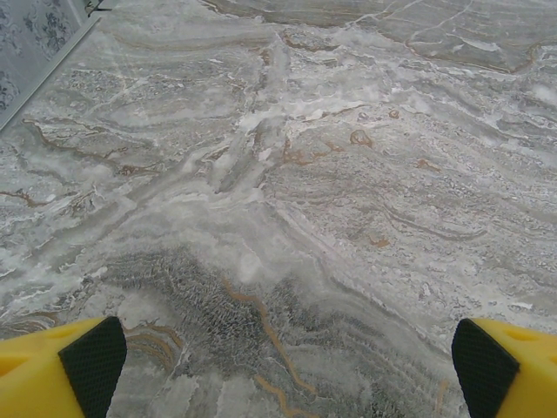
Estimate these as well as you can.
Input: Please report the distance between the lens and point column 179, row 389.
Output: 0.135 m
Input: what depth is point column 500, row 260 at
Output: 0.164 m
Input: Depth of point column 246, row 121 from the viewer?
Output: 0.229 m
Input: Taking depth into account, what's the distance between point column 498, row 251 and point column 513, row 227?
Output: 0.019 m
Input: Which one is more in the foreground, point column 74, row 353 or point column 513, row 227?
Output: Point column 74, row 353
